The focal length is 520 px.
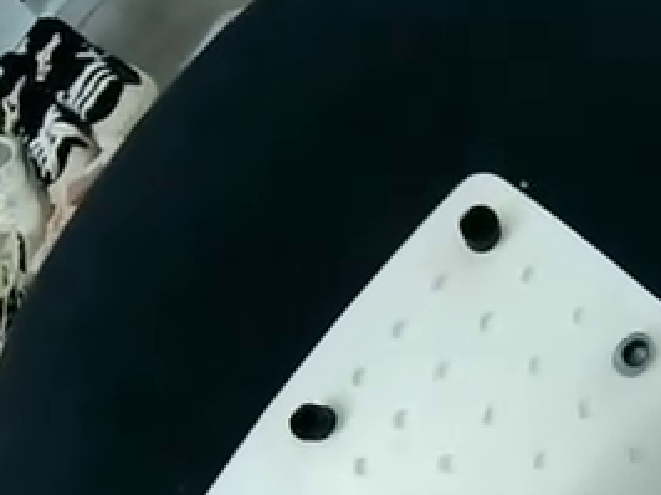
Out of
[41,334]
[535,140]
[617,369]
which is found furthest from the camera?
[41,334]

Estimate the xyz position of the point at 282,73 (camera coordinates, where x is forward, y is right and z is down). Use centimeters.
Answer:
(24.5, -2.7, -8.4)

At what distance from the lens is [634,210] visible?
153 millimetres

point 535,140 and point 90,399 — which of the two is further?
point 90,399

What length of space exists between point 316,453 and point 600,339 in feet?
0.320

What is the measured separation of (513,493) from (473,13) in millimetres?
195

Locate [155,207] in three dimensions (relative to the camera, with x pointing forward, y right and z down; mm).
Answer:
(251, -87, -24)

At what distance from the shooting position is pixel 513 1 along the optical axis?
0.681ft

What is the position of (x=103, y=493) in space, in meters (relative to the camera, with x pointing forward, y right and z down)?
(0.213, -0.114, 0.103)

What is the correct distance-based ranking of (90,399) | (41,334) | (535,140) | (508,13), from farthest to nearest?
(41,334) > (90,399) > (508,13) > (535,140)

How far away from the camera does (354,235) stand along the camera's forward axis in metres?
0.194

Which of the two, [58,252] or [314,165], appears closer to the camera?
[314,165]

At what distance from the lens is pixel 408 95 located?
20.8cm

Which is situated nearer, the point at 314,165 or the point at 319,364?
the point at 319,364

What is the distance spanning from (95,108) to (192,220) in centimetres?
54.4

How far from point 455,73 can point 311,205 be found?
0.253 ft

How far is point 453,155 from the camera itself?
0.618 feet

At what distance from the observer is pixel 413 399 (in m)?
0.155

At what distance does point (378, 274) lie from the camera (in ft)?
0.573

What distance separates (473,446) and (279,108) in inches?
6.63

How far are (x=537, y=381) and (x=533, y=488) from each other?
0.032m

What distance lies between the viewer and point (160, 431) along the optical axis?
20.6 cm

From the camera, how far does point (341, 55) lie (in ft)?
0.763
